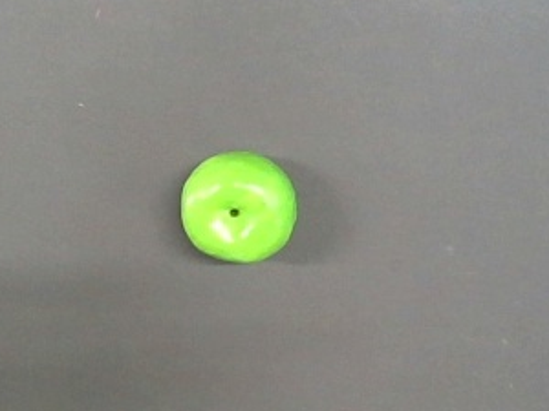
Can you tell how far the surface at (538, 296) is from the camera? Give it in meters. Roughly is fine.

It's roughly 0.54 meters from the lens.

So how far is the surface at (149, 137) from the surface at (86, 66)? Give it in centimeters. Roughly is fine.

Somewhere around 7 centimeters.

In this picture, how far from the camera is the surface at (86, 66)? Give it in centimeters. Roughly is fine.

It's about 51 centimeters away.

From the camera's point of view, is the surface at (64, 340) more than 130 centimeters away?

No.

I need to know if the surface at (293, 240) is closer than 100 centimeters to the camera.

Yes.

